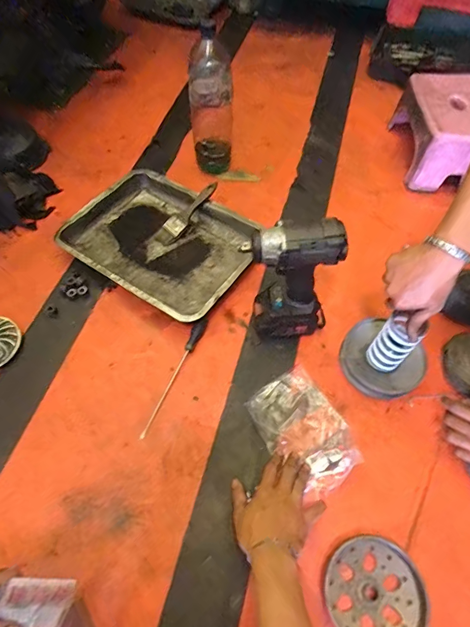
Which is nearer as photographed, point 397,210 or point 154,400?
point 154,400

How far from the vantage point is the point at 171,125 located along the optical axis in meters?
1.047

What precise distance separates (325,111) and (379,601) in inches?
47.56

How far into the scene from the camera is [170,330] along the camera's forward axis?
29.38 inches

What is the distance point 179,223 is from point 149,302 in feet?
0.771

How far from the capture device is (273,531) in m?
0.501

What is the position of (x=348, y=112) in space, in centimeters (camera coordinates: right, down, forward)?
(34.2, -60.9, 116.5)

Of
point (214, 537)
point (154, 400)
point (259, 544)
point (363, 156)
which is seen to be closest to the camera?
point (259, 544)

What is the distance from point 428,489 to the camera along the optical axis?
0.604 m

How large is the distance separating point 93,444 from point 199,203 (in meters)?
0.547

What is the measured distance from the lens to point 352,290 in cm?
80.0

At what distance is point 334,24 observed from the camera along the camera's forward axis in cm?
143.4

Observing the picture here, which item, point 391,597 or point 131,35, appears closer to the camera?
point 391,597

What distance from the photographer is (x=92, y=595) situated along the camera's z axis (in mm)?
524

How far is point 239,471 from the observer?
61.2 cm

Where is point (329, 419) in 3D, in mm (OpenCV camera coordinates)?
(161, 179, 653)

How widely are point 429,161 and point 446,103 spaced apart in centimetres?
16.6

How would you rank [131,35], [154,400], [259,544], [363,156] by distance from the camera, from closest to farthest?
[259,544] < [154,400] < [363,156] < [131,35]

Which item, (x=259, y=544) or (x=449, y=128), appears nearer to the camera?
(x=259, y=544)

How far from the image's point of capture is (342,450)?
0.614 metres

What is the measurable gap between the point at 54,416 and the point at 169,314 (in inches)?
10.49

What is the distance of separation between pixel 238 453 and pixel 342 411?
0.196 meters

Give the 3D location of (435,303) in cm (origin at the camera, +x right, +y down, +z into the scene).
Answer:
(27.9, -1.4, 53.8)
